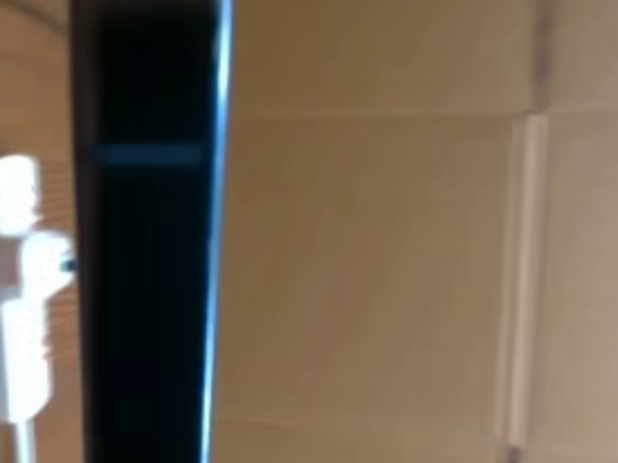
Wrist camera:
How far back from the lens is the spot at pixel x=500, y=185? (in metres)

Approximately 0.858 metres

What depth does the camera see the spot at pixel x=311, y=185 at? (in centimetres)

Approximately 87.9 centimetres

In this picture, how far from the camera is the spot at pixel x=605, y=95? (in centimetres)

Approximately 83.8 centimetres

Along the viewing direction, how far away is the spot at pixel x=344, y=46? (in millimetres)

Approximately 858 millimetres

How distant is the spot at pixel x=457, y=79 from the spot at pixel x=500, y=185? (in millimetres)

Approximately 124 millimetres

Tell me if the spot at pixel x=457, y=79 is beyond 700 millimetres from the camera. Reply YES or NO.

YES

